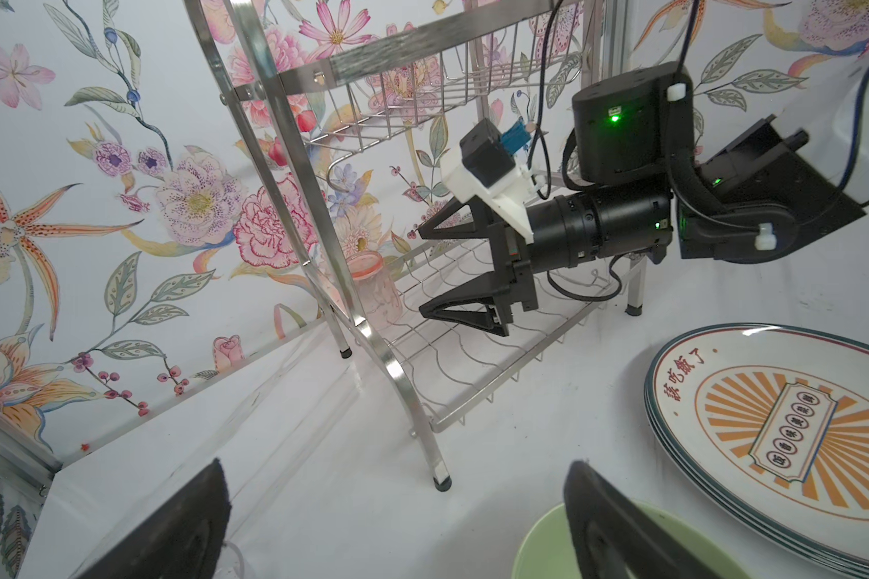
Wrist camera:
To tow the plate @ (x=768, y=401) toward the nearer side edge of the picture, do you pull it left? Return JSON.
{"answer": "no"}
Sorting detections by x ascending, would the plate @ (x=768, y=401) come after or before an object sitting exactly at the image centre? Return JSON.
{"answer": "after"}
